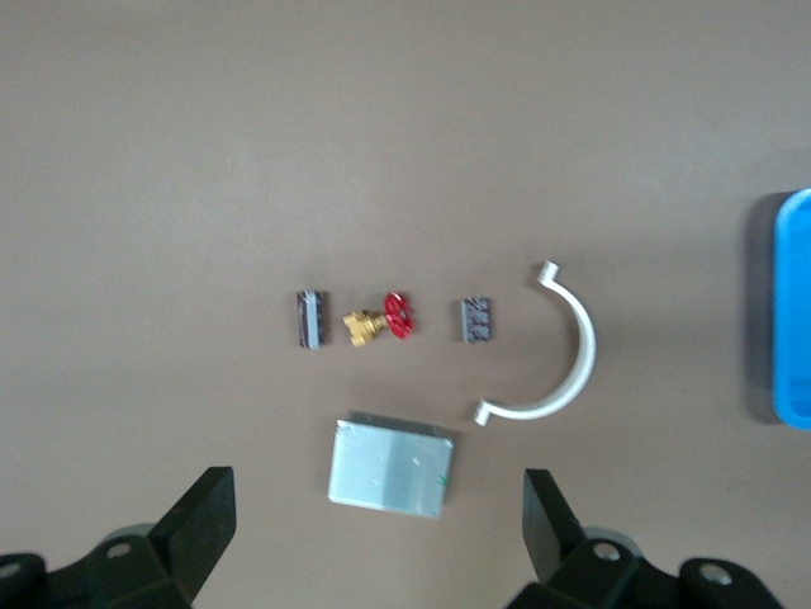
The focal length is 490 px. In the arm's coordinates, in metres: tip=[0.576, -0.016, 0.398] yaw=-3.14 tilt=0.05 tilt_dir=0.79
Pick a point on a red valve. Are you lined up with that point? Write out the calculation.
Red valve: pixel (395, 303)
Spot straight below the gripper: (414, 319)
Error right in the picture ≈ -0.019 m
Error up in the picture ≈ 0.021 m
Picture right, in the arm's axes = (cos(yaw), sin(yaw)) = (cos(-3.14), sin(-3.14)) = (-1.000, -0.002)
Picture up, in the arm's axes = (-sin(yaw), cos(yaw)) = (0.002, -1.000)
Move = error right × picture right + error up × picture up = -0.019 × (-1.000, -0.002) + 0.021 × (0.002, -1.000) = (0.019, -0.021) m
Target = tip + move = (0.576, -0.016) + (0.019, -0.021) = (0.595, -0.037) m
Distance to move = √(0.019² + (-0.021)²) = 0.028 m
Lined up (within 0.02 m)? 0.028 ≥ 0.02, so no
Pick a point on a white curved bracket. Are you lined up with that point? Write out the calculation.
White curved bracket: pixel (575, 381)
Spot straight below the gripper: (414, 319)
Error right in the picture ≈ 0.180 m
Error up in the picture ≈ -0.069 m
Picture right, in the arm's axes = (cos(yaw), sin(yaw)) = (cos(-3.14), sin(-3.14)) = (-1.000, -0.002)
Picture up, in the arm's axes = (-sin(yaw), cos(yaw)) = (0.002, -1.000)
Move = error right × picture right + error up × picture up = 0.180 × (-1.000, -0.002) + (-0.069) × (0.002, -1.000) = (-0.180, 0.069) m
Target = tip + move = (0.576, -0.016) + (-0.180, 0.069) = (0.396, 0.053) m
Distance to move = √((-0.180)² + 0.069²) = 0.193 m
Lined up (within 0.02 m)? 0.193 ≥ 0.02, so no
